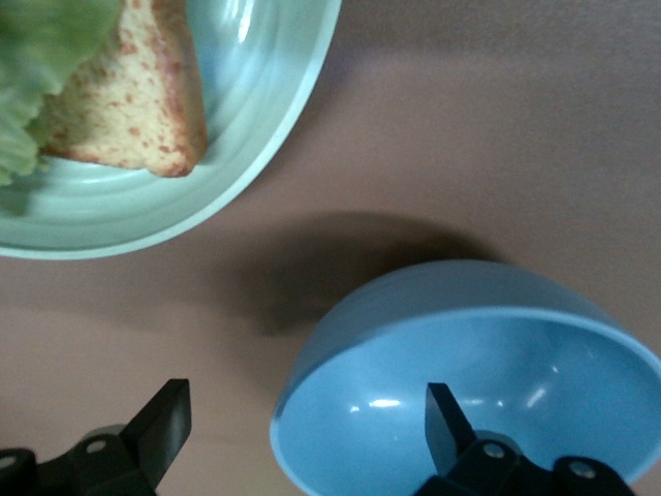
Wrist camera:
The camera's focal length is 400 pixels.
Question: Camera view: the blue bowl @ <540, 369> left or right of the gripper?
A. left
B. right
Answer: B

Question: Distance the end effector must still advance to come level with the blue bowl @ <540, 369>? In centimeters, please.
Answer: 0.6 centimeters

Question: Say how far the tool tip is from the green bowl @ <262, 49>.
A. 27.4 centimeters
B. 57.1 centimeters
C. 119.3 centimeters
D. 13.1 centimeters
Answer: D

